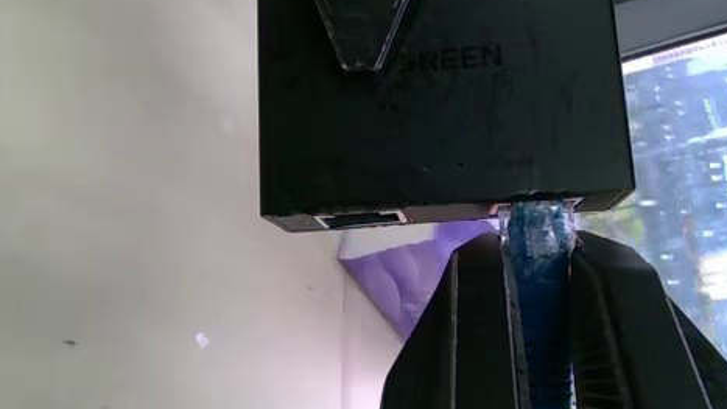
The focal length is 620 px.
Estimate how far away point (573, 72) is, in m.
0.10
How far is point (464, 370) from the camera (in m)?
0.07
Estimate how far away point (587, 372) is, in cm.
7.5
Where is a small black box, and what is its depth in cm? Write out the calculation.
Location: (495, 103)
Endpoints: (261, 87), (618, 62)
Size in pixels = √((618 − 261)² + (87 − 62)²) = 358 px
True size ≈ 6.0 cm
Depth = focal length × true size / size in pixels = 620 × 6.0 / 358 = 10.4 cm
